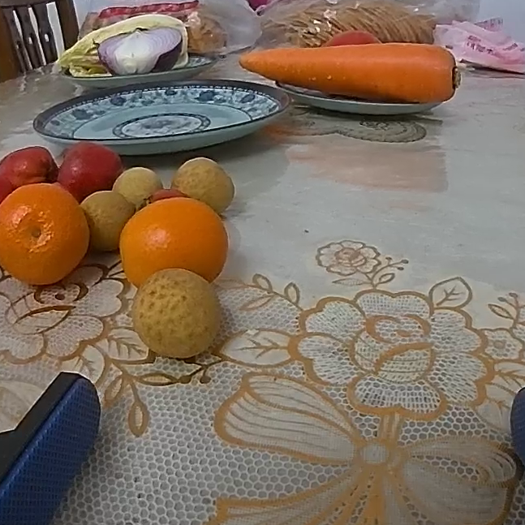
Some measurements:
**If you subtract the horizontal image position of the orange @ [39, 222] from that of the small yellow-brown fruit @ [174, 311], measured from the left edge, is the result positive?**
Yes.

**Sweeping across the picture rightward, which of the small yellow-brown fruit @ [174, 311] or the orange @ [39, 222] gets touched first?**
The orange.

